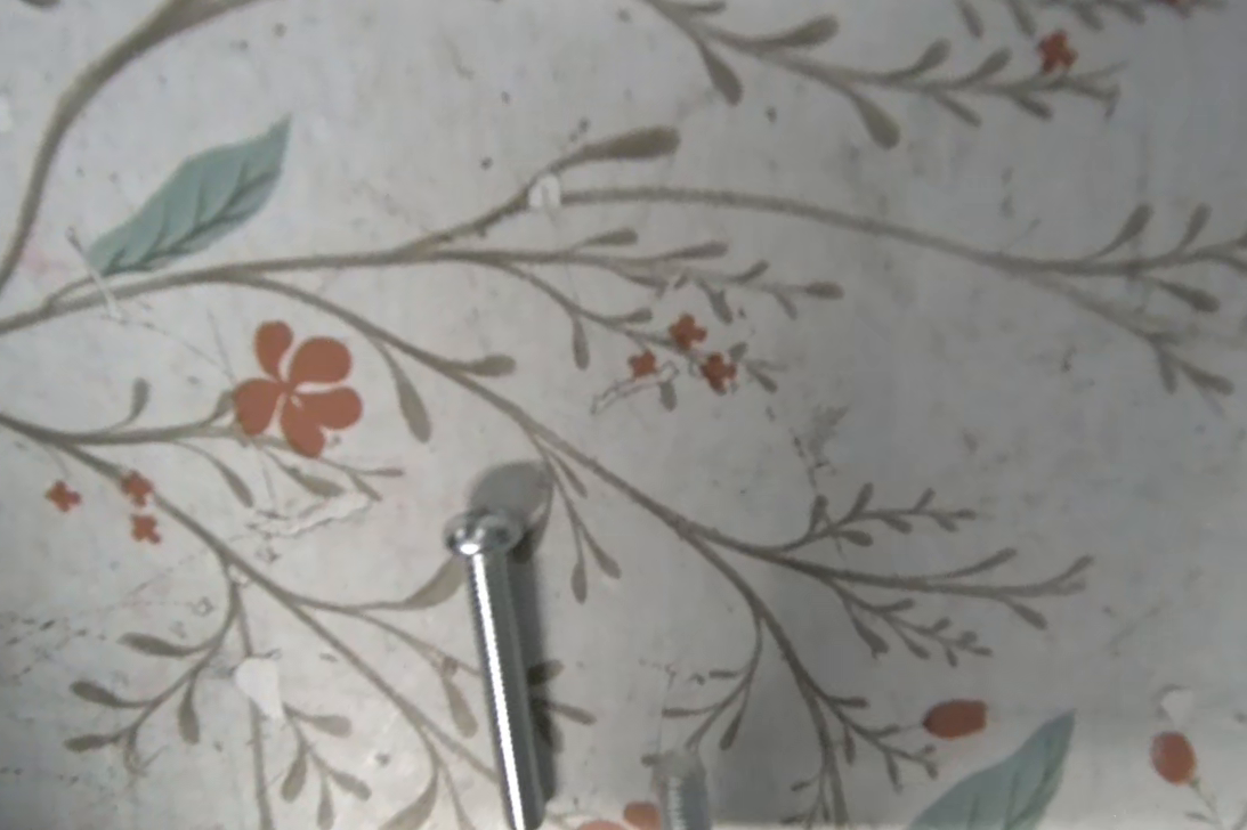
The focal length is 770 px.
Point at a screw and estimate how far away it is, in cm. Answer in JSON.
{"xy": [483, 534], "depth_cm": 9.9}
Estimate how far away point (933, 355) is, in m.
0.095
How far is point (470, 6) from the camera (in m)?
0.086
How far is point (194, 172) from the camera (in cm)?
9.1
